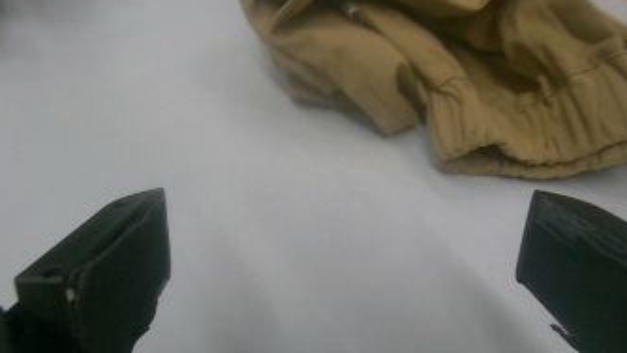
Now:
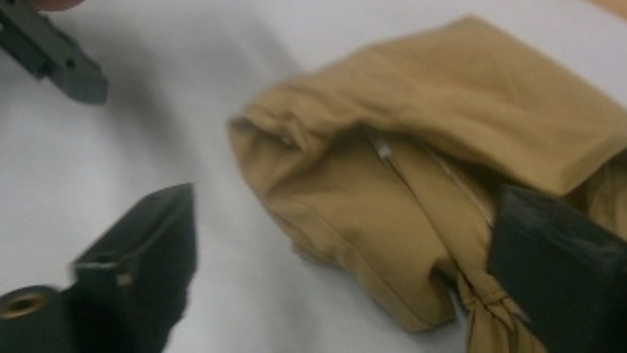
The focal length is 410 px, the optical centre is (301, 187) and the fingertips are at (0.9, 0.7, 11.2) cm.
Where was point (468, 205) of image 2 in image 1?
[416, 31]
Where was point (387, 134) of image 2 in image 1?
out of view
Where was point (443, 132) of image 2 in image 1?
out of view
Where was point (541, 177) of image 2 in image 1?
[464, 0]
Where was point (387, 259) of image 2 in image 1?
[365, 62]
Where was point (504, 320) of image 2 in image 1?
[452, 93]
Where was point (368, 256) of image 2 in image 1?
[351, 64]
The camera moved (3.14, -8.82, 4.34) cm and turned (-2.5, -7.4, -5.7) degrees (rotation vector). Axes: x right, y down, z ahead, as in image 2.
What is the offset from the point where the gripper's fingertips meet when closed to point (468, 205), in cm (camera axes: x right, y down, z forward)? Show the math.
In image 1: (416, 31)
Lens distortion: small
With the camera's turn undone = (416, 31) rotated by (2.5, 7.4, 5.7) degrees = (495, 18)
Disparity in y = 18 - 205 = -187 px
Pixels from centre = 18 - 187 = -169 px
Depth = (focal length * move down - pixels from centre * move ahead) / disparity = (410 * (-8.82) - (-169) * 4.34) / (-187) = (-3616.2 - (-733.46)) / (-187) = -2882.74 / (-187) = 15.4 cm
Right of the camera = (x - centre x) * depth / focal length = (468 - 301) * 15.4 / 410 = 6.3 cm
Down from the camera = (y - centre y) * depth / focal length = (205 - 187) * 15.4 / 410 = 0.7 cm
Offset = (right, down, depth) - fingertips = (6.3, 0.7, 15.4) - (0.9, 0.7, 11.2) = (5.4, 0.0, 4.2) cm
Between the fingers? no
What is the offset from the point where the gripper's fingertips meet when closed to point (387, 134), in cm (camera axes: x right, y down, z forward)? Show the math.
In image 1: out of view, so can't triangulate
Depth by eye: about 16.3 cm
Right of the camera = (x - centre x) * depth / focal length = (387 - 301) * 16.3 / 410 = 3.4 cm
Down from the camera = (y - centre y) * depth / focal length = (134 - 187) * 16.3 / 410 = -2.1 cm
Offset = (right, down, depth) - fingertips = (3.4, -2.1, 16.3) - (0.9, 0.7, 11.2) = (2.5, -2.8, 5.1) cm
Between the fingers? no
